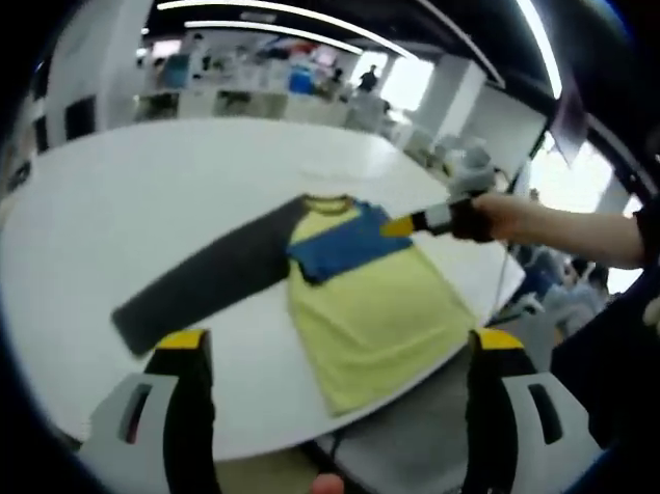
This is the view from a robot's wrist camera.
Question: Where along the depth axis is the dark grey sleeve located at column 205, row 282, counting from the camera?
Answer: It's about 297 mm away.

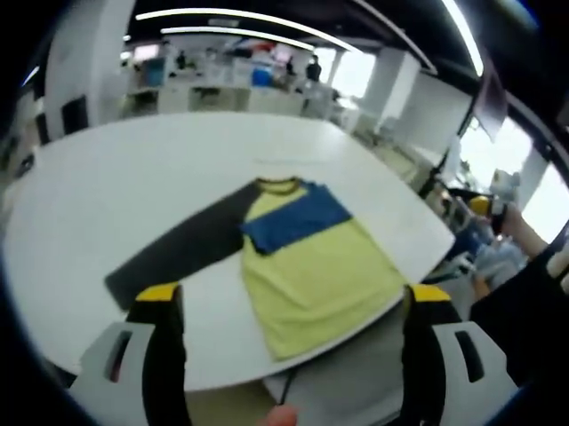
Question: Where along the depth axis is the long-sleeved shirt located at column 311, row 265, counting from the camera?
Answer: It's about 379 mm away.

